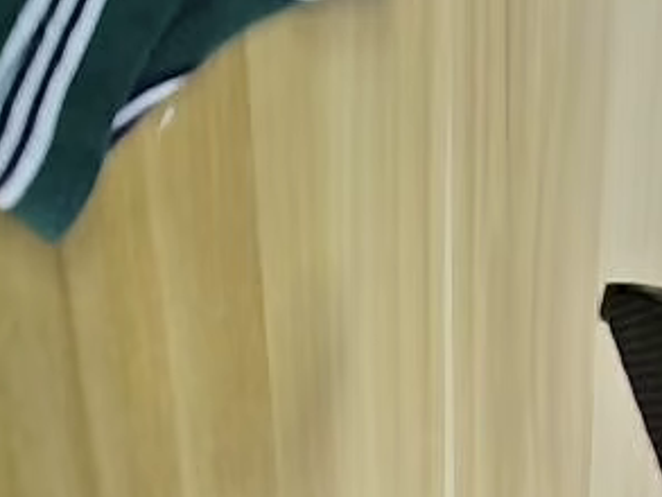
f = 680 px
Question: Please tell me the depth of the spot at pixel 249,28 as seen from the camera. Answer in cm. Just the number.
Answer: 13.2

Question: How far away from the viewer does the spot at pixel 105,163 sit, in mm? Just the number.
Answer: 115

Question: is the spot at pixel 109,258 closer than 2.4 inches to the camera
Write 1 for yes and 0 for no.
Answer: 0

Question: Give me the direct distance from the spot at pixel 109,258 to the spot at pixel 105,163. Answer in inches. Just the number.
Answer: 0.7

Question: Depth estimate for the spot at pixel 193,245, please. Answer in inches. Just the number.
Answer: 5.4

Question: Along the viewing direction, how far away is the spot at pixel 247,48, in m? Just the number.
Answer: 0.142

